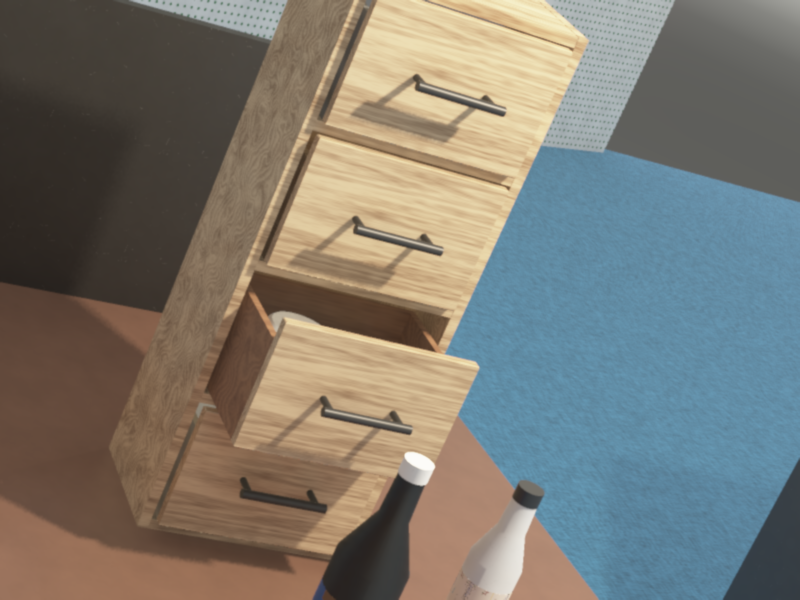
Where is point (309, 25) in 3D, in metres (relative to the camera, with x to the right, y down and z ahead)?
(-0.093, -0.282, 2.005)

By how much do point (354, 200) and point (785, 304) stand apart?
4671 millimetres

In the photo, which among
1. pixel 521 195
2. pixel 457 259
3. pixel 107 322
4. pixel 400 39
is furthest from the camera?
pixel 521 195

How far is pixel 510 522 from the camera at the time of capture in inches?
80.85

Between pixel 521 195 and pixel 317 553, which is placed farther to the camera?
pixel 521 195

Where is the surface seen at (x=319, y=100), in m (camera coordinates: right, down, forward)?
(-0.081, -0.200, 1.957)

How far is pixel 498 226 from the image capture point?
209.5cm

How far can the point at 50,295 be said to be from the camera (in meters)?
2.577

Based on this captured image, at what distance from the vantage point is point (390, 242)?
6.584ft

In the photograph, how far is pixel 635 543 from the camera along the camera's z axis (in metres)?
4.284

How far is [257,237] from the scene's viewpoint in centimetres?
200.8

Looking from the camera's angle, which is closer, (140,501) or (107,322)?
(140,501)

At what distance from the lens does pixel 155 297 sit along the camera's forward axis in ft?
8.709

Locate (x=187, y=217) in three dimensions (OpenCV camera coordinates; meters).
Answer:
(-0.284, -0.110, 2.613)

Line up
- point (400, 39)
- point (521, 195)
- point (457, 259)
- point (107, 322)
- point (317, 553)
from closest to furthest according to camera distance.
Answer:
point (400, 39) → point (457, 259) → point (317, 553) → point (107, 322) → point (521, 195)

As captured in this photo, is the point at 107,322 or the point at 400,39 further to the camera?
the point at 107,322

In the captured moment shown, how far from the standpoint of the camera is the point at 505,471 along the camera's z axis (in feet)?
14.276

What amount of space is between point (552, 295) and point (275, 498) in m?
3.534

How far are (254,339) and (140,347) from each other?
57.1 cm

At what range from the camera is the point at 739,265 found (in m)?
6.695

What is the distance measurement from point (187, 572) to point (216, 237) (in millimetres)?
360

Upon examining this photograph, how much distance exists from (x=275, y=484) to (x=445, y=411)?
0.225 meters

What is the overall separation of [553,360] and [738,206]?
2.553m
